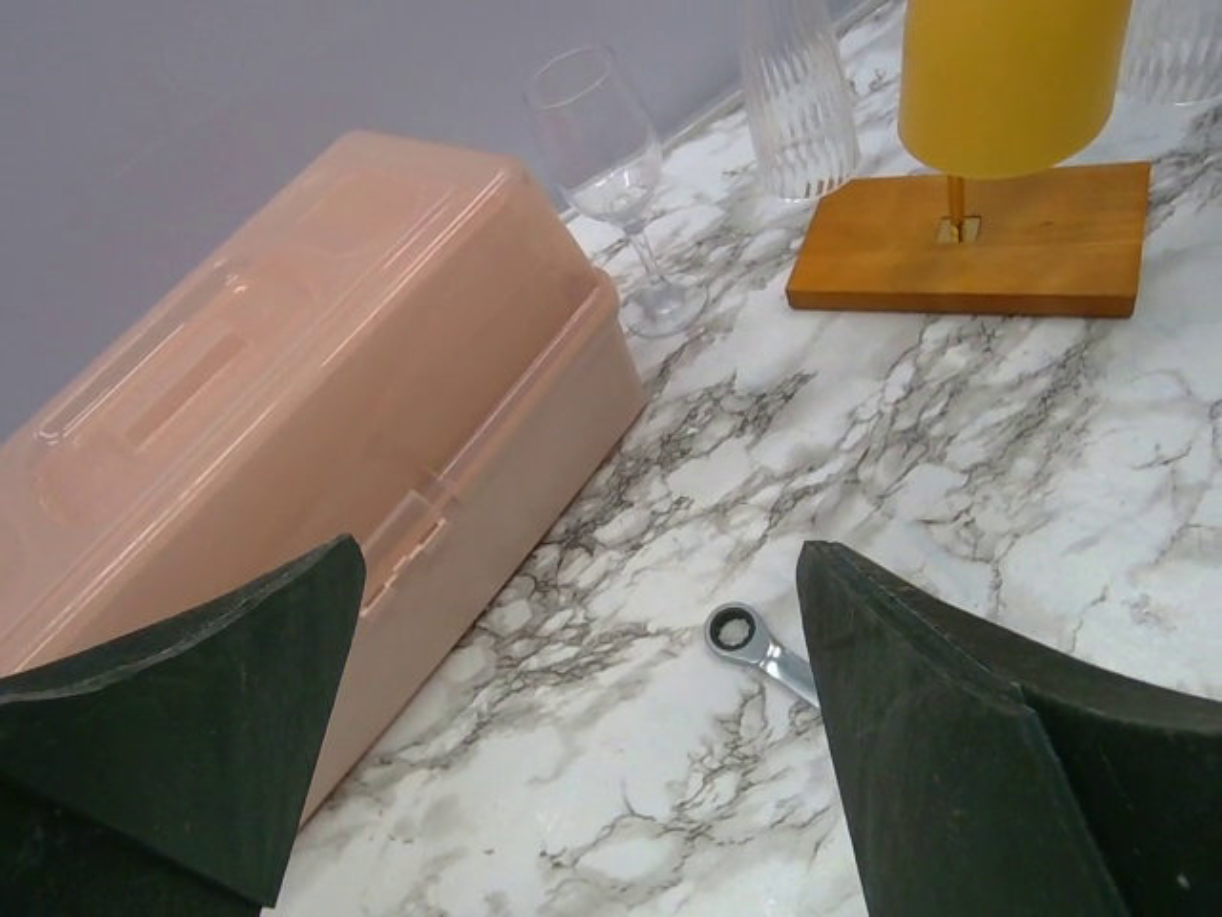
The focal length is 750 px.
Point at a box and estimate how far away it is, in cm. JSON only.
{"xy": [392, 367], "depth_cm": 37.8}
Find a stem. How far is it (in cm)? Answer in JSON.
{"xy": [638, 239], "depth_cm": 54.7}
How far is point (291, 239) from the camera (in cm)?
43.5
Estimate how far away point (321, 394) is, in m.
0.360
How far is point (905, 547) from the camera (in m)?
0.417
